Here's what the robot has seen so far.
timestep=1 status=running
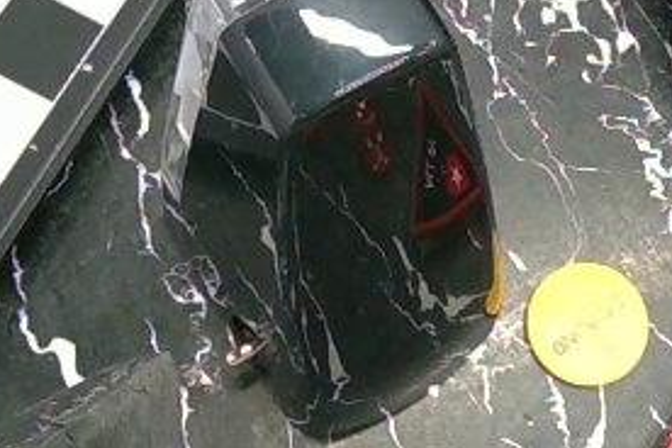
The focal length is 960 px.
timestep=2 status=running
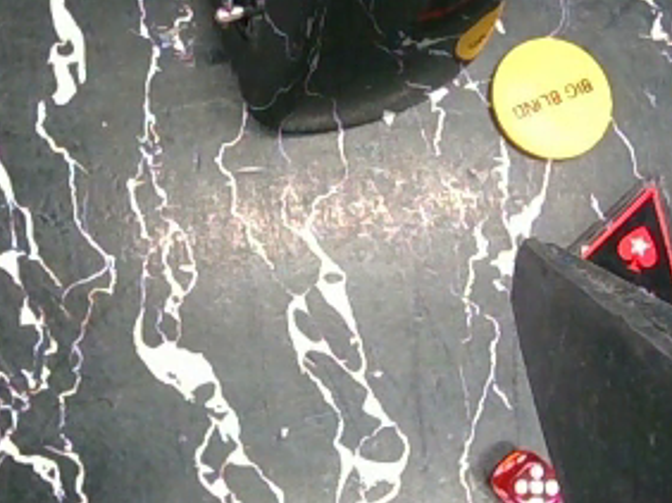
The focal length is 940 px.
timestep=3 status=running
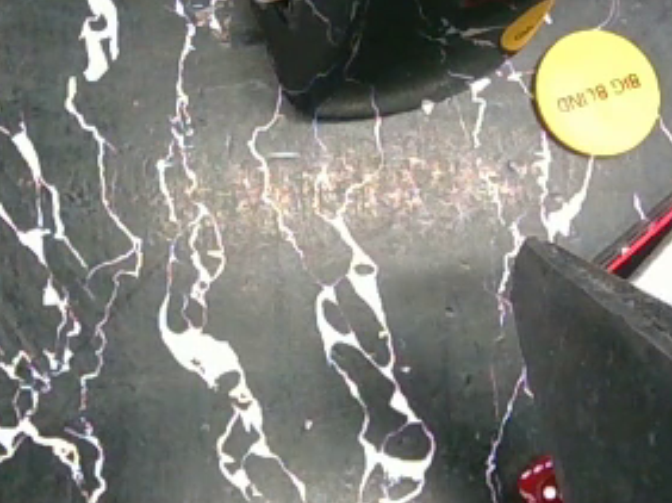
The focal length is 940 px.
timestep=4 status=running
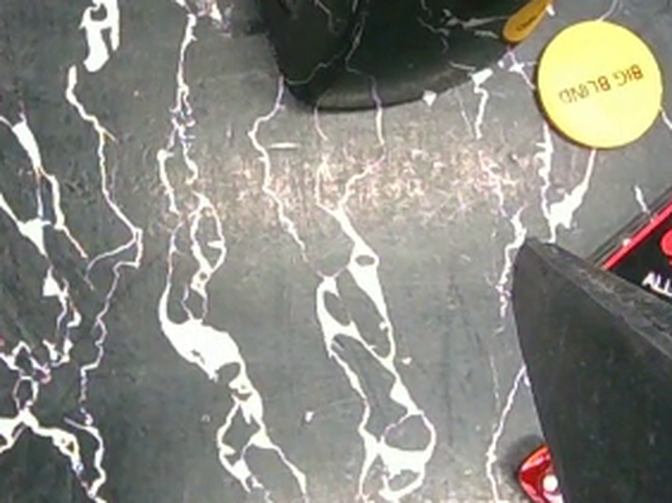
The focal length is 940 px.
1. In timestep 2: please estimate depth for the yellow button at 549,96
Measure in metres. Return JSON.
{"estimate_m": 0.362}
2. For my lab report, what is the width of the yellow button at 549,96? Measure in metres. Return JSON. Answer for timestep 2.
{"estimate_m": 0.049}
